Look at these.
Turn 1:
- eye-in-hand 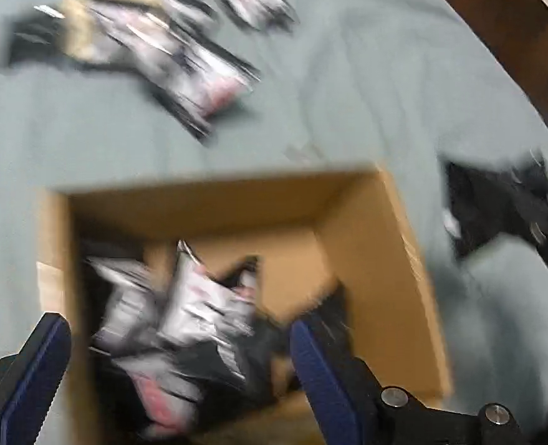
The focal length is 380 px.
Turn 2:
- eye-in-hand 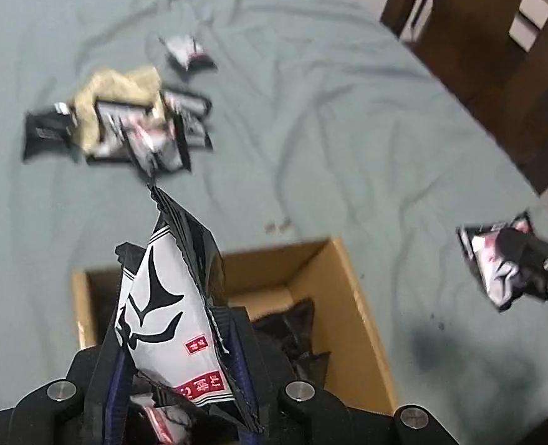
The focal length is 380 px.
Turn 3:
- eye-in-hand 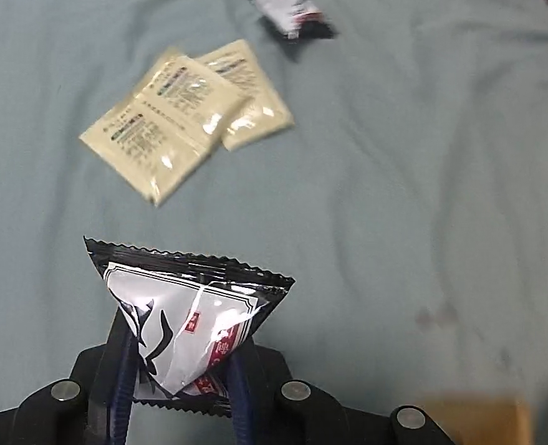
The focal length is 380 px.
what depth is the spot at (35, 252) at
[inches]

7.9

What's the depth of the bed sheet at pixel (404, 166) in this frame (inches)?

9.7

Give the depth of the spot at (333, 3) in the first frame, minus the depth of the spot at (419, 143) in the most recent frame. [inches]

4.9

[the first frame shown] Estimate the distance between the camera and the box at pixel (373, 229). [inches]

8.4

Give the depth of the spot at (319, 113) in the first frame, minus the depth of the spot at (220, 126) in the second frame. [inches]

-3.3

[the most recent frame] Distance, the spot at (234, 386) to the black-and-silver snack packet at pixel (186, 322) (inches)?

0.8

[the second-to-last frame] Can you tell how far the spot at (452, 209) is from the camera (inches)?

16.9

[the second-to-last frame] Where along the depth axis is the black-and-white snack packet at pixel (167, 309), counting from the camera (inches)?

3.8

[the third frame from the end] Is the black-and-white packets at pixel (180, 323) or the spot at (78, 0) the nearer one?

black-and-white packets at pixel (180, 323)

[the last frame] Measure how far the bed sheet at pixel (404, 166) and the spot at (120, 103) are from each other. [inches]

7.8

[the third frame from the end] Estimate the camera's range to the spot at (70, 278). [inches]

5.2

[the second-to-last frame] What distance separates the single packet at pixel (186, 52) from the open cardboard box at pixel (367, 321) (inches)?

13.4

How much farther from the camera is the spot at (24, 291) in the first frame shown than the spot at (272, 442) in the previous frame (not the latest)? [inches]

4.2

